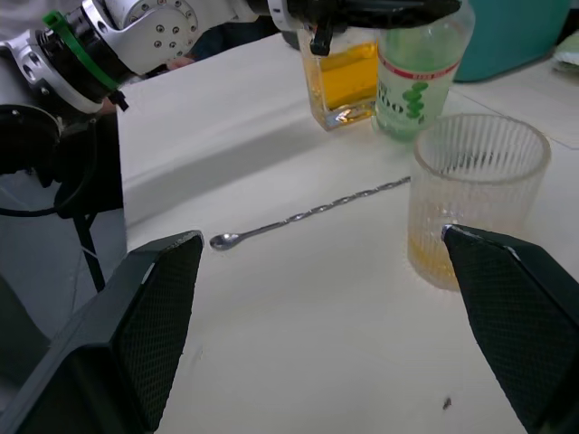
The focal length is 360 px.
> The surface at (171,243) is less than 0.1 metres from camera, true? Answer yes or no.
Yes
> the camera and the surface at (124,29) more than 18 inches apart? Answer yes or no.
No
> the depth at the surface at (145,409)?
Around 65 millimetres
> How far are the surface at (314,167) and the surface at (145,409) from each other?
Around 305 millimetres
